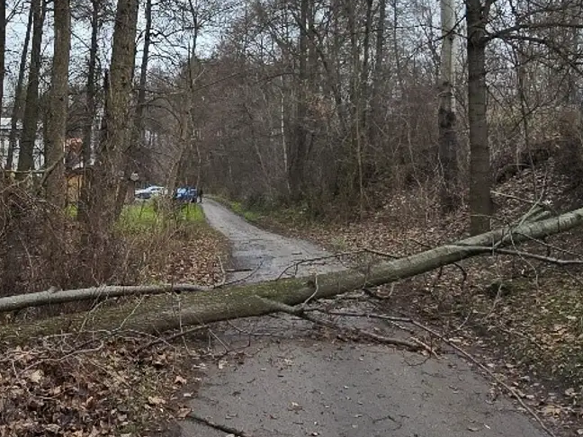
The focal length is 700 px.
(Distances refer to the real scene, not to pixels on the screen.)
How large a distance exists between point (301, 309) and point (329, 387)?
1.33 meters

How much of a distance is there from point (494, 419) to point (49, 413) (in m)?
3.38

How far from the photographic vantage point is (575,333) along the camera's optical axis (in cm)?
745

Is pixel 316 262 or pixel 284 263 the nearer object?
pixel 316 262

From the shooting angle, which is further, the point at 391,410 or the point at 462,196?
the point at 462,196

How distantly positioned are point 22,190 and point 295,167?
2394 centimetres

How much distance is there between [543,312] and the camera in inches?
328

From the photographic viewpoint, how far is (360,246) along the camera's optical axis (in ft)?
48.8

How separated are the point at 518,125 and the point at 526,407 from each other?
10.1 metres

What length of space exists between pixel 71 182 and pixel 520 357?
5725 millimetres

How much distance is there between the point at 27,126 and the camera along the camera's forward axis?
16.5 meters

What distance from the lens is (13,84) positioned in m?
20.9

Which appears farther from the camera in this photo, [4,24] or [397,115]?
[397,115]

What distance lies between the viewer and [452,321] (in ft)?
29.1

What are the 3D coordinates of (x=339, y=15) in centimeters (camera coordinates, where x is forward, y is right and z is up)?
(2543, 168, 739)

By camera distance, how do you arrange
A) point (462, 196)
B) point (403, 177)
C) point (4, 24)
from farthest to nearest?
1. point (403, 177)
2. point (462, 196)
3. point (4, 24)

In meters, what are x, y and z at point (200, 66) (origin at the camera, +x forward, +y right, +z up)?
(24.65, -3.31, 5.46)

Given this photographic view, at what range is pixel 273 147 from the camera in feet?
128

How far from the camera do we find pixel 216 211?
127ft

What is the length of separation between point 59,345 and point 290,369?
2199 millimetres

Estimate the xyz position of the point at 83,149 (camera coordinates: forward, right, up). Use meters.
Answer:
(9.36, -2.89, 0.95)

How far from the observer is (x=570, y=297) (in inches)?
334

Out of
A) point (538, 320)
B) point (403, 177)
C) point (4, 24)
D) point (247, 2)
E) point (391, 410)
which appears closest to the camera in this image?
point (391, 410)
